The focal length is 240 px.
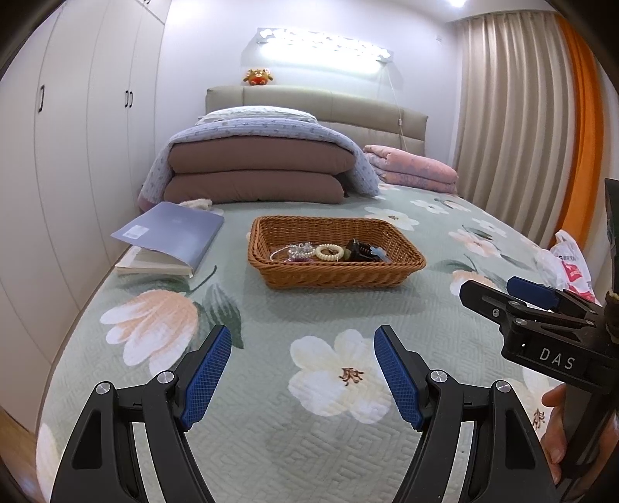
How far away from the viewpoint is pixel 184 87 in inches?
53.36

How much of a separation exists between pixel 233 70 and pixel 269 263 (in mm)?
1941

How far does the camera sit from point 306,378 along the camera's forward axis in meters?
0.238

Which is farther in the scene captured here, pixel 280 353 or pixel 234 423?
pixel 280 353

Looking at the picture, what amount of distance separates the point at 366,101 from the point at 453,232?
57.67 inches

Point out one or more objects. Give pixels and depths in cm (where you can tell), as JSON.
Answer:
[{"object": "book", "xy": [170, 232], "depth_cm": 41.8}, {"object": "black clip", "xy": [358, 248], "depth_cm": 38.9}, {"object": "plastic bag", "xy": [569, 263]}, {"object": "cream bead bracelet", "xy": [330, 252]}, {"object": "brown wicker basket", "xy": [341, 273], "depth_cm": 34.7}]

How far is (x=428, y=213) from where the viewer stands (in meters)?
0.851

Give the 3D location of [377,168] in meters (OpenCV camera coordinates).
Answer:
(0.473, -0.633, 1.438)

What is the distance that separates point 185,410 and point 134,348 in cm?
25.1

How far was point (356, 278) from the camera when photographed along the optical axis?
36.1cm

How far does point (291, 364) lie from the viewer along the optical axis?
253 millimetres

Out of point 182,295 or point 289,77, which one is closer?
point 182,295

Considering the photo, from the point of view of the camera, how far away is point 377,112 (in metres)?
1.581

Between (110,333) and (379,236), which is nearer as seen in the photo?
(110,333)

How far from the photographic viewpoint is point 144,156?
1405 mm

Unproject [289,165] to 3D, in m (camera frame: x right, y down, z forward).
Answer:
(-0.050, -0.319, 0.719)

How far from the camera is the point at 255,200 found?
2.417ft

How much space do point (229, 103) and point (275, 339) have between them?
1741 millimetres
